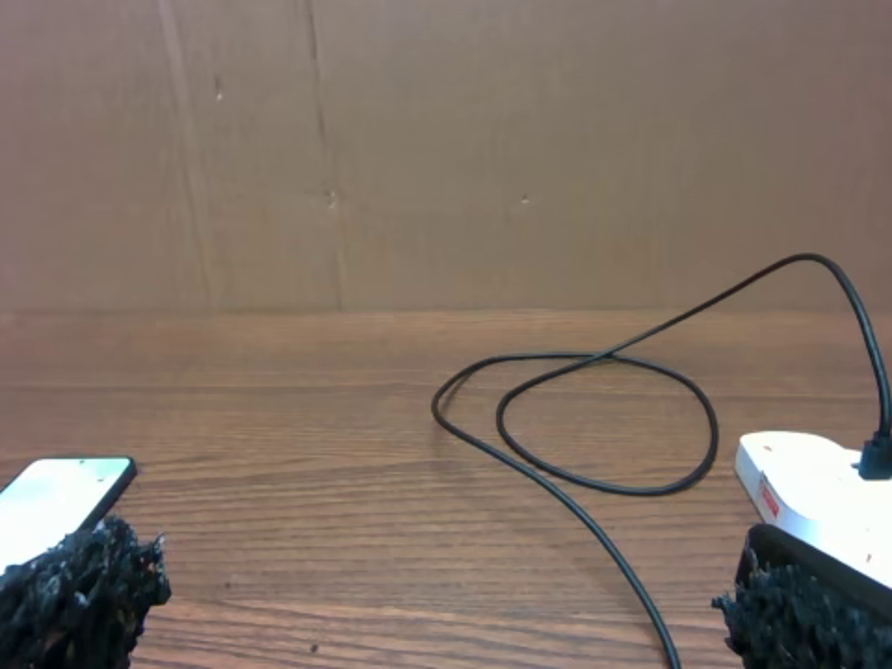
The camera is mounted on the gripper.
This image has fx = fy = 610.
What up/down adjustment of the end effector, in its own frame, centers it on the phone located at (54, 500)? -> down by 7.1 inches
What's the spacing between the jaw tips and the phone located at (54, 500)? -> 15.0 inches
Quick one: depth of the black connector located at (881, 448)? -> 11.6 inches
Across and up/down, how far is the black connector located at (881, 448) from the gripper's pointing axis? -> right by 8.4 inches; down by 4.1 inches
